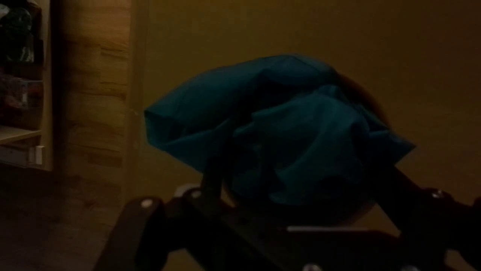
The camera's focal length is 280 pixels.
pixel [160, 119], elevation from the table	125 mm.
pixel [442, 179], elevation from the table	0 mm.
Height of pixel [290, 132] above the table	155 mm.
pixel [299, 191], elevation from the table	155 mm.
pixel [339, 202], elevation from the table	134 mm.
